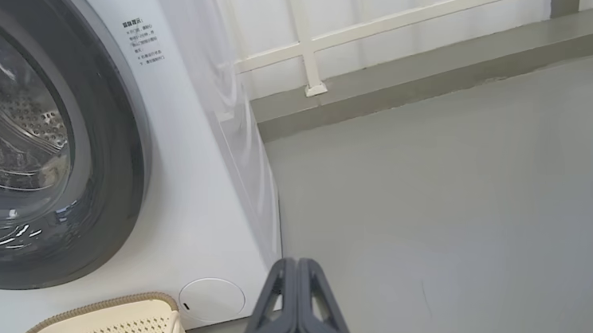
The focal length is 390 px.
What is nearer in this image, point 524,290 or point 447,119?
point 524,290

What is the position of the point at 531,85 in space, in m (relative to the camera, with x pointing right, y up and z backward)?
(0.639, 0.219, -1.093)

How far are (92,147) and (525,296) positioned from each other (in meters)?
0.588

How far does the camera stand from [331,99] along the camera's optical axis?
1188 millimetres

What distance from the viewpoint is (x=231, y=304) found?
23.22 inches

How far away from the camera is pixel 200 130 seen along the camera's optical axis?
0.453 meters

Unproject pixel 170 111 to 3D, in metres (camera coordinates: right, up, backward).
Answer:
(-0.141, 0.062, -0.441)

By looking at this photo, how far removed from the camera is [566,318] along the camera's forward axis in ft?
1.593

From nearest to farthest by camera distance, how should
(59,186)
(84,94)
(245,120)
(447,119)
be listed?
1. (84,94)
2. (59,186)
3. (245,120)
4. (447,119)

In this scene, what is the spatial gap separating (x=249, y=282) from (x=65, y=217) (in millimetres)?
263

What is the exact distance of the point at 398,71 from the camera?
1257 mm

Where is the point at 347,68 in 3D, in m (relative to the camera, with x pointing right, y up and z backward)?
(0.167, 0.318, -1.309)

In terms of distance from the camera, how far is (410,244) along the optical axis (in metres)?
0.680

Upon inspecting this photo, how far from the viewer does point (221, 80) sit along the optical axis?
0.575 m

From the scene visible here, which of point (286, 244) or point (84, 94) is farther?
point (286, 244)

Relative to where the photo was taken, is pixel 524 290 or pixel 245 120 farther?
pixel 245 120

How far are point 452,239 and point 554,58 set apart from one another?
801mm

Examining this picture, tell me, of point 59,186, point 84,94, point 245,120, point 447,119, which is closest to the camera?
point 84,94

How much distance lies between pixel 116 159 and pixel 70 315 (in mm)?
317

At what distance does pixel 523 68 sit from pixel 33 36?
122.3 cm

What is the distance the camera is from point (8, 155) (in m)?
0.488

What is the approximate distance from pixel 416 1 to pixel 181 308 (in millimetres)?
1057

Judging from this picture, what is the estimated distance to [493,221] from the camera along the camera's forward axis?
2.204 ft
